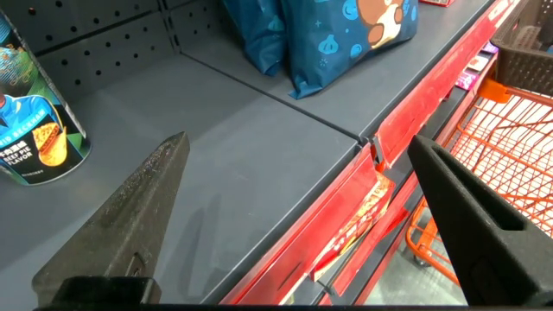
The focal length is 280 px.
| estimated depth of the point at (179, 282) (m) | 0.16 |
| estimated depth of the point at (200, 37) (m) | 0.35 |
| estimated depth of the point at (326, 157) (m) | 0.23 |
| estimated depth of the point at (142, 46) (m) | 0.31 |
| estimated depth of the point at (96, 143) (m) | 0.24 |
